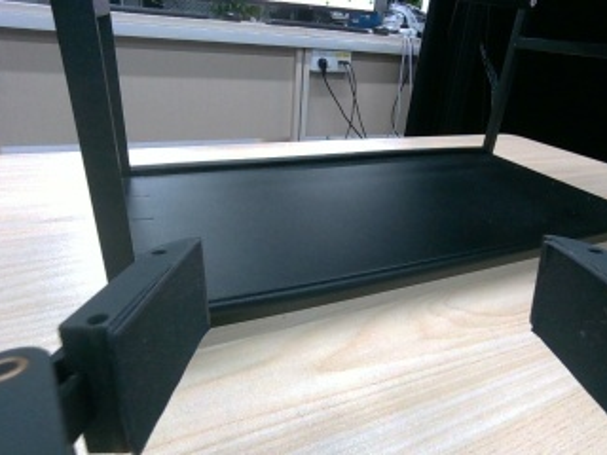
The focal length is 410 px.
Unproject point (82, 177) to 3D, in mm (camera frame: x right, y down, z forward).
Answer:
(-182, -42, 356)

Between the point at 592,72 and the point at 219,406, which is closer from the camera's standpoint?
the point at 219,406

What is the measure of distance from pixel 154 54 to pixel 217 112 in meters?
0.258

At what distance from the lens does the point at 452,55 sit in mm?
1296

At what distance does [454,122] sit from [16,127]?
137.4 centimetres

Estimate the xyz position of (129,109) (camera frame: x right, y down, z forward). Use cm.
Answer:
(-54.9, -37.8, 135.9)

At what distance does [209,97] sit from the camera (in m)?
1.421

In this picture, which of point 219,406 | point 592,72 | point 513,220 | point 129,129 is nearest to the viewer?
point 219,406

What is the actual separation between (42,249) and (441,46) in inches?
53.74

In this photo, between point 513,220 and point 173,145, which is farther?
point 173,145

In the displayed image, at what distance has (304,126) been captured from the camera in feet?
5.172

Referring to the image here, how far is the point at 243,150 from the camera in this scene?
43.8cm

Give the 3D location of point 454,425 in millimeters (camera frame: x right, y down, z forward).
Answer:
(54, 71, 143)

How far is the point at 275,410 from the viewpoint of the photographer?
0.485 feet

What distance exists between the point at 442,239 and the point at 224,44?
130.9cm

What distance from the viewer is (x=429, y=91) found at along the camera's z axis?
1407 millimetres

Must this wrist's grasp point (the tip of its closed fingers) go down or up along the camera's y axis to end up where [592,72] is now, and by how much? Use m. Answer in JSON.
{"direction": "up", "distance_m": 0.404}

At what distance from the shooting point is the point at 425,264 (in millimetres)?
213

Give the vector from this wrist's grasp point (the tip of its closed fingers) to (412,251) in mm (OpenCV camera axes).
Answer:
(45, 6, 123)

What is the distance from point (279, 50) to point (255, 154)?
113.5 cm

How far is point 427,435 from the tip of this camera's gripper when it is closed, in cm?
7.4

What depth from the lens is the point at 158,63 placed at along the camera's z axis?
1.323m

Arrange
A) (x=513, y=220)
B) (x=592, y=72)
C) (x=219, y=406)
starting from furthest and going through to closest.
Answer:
1. (x=592, y=72)
2. (x=513, y=220)
3. (x=219, y=406)

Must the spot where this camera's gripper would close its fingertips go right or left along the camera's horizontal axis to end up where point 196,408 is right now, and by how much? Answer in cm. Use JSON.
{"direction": "left", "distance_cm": 5.6}

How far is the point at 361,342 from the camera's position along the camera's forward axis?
0.182 metres

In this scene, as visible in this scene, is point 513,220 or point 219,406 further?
point 513,220

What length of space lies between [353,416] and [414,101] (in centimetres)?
144.4
